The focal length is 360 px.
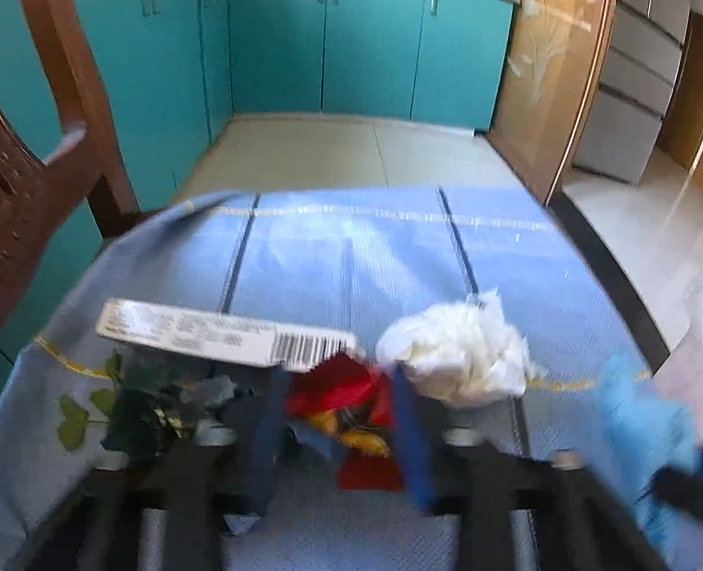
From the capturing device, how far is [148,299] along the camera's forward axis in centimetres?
20.0

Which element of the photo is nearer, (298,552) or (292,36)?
(298,552)

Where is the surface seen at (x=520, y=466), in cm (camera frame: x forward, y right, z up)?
(6.6, 3.9, -4.1)

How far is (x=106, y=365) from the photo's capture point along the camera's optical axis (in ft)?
0.534

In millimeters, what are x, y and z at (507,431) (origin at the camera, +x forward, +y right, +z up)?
(154, 79, -72)

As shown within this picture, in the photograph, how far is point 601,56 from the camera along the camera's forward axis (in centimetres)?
75.4

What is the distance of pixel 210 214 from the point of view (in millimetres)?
265

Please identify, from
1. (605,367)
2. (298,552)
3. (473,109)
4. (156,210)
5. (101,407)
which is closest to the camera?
(298,552)

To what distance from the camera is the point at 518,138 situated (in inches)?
52.40

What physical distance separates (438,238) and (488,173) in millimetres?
1266

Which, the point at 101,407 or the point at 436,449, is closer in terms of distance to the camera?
the point at 436,449

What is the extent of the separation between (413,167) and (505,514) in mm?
1339

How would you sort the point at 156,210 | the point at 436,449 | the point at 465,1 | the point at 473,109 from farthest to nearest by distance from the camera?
the point at 473,109, the point at 465,1, the point at 156,210, the point at 436,449

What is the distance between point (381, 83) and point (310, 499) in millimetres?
1625

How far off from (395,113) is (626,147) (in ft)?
4.343

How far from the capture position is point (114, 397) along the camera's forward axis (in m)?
0.151

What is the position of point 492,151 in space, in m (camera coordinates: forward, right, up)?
(1.514, 0.678, 0.638)

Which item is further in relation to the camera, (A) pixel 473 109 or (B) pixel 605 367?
(A) pixel 473 109

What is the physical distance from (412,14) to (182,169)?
113.6 centimetres

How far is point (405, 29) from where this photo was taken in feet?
3.996

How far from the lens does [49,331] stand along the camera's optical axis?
0.472 feet

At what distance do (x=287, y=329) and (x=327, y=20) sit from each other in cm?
152.5

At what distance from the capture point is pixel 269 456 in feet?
0.230
